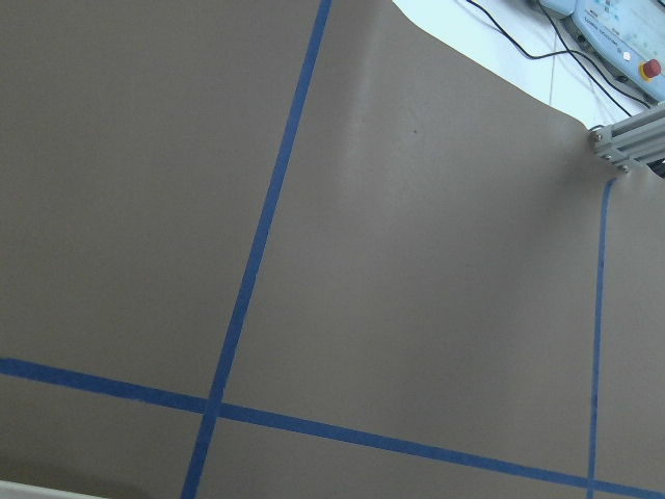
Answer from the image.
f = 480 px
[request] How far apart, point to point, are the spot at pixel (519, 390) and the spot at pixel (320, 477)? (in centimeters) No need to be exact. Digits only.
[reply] 22
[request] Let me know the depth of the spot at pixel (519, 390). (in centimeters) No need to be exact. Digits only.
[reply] 47
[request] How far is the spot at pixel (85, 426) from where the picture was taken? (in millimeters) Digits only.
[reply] 304
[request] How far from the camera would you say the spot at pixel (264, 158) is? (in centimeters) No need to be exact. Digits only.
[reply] 39
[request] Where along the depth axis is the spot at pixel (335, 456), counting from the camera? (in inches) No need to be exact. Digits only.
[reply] 15
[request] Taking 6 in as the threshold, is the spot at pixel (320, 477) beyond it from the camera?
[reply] Yep.
